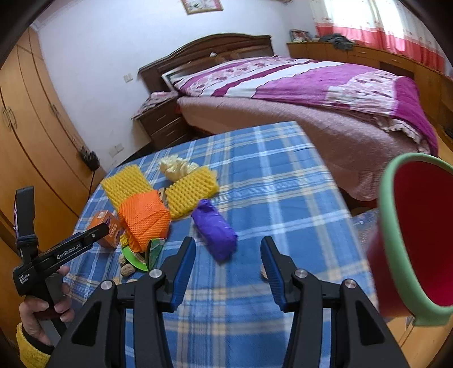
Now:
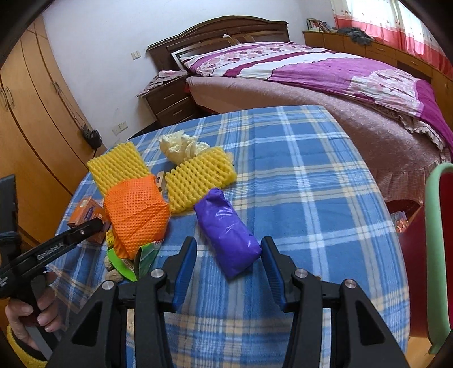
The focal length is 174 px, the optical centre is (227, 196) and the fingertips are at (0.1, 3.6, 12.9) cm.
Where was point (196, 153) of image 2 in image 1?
[188, 172]
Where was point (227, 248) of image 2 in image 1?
[214, 240]
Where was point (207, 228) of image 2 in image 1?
[200, 227]
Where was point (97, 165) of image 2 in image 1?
[109, 184]
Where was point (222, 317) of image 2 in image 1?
[211, 287]
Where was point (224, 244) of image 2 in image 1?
[212, 237]
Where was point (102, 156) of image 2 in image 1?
[112, 176]
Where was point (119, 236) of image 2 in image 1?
[133, 234]
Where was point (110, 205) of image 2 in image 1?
[125, 213]
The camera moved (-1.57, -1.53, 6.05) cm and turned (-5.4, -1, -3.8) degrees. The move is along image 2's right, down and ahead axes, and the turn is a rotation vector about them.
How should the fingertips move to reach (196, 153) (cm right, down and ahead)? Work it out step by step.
Match in image 1: (188, 172)
Lens distortion: small
Corrected for the turn = (188, 172) rotated by (5.4, 1, 3.8) degrees = (193, 153)
Shift in x = 193 - 196 = -3 px, too small to triangulate
Depth ≈ 21.7 cm
Right of the camera ≈ -3.9 cm
Down from the camera ≈ -5.6 cm
Offset = (right, down, depth) - fingertips = (-3.9, -5.6, 21.7) - (0.1, 3.6, 12.9) = (-4.0, -9.2, 8.8) cm
Between the fingers? no
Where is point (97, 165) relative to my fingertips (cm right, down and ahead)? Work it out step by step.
Match in image 1: (109, 184)
Lens distortion: too large to triangulate
Depth ≈ 19.1 cm
Right of the camera ≈ -18.1 cm
Down from the camera ≈ -4.4 cm
Offset = (right, down, depth) - fingertips = (-18.1, -4.4, 19.1) - (0.1, 3.6, 12.9) = (-18.2, -8.0, 6.2) cm
Between the fingers? no
